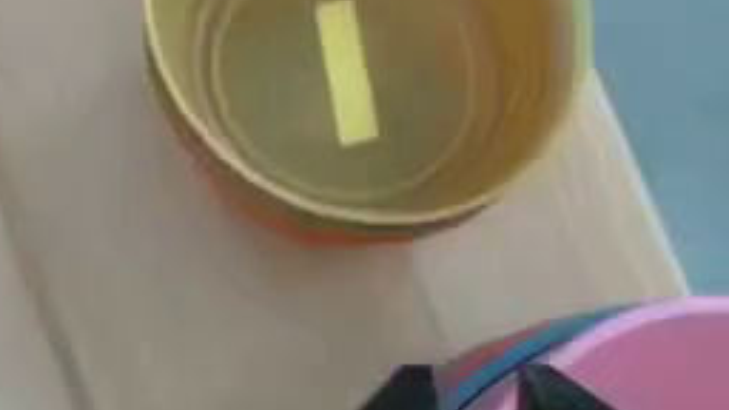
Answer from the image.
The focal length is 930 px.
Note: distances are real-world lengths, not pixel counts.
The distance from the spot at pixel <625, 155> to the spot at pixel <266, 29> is 0.133 m.
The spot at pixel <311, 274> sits 0.292 m from the camera.
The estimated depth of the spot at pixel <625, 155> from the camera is 0.327 m.
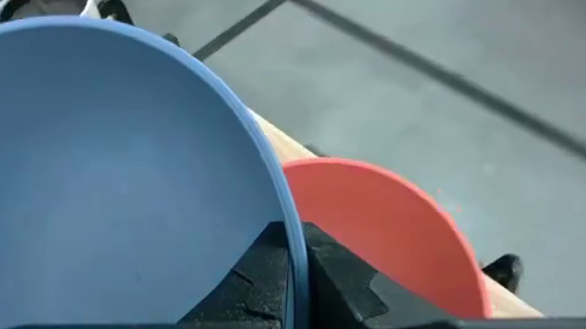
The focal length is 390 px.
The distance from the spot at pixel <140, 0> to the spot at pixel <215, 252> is 2.360 m.
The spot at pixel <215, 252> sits 0.126 m from the camera.
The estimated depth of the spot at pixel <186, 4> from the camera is 2.101 m.
